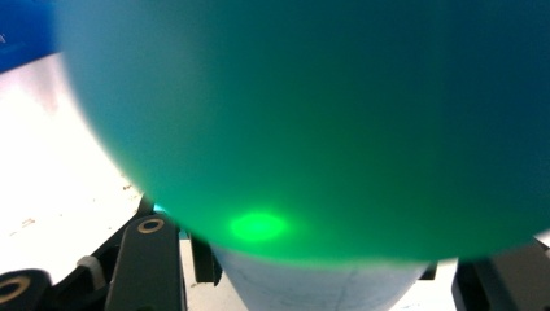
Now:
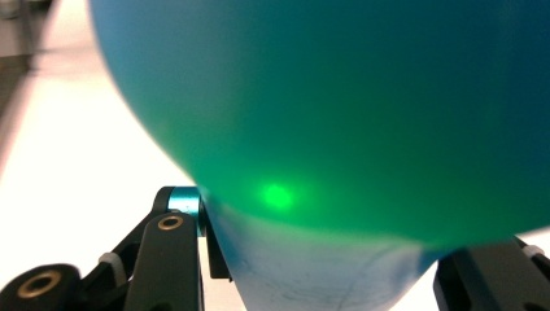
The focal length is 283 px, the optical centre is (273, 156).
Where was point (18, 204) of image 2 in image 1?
out of view
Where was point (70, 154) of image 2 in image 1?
out of view
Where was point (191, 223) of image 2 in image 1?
on the gripper
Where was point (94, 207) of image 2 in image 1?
out of view
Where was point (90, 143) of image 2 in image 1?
out of view
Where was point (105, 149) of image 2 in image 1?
out of view
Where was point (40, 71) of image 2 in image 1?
out of view
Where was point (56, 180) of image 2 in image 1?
out of view
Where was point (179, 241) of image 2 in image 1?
on the gripper
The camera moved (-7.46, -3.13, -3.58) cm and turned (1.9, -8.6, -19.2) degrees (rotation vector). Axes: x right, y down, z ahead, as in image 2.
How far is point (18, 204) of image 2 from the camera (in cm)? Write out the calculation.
Match in image 1: out of view, so can't triangulate
Depth by eye ≈ 23.1 cm
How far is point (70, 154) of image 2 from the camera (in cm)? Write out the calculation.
Match in image 1: out of view, so can't triangulate
Depth by eye ≈ 26.3 cm
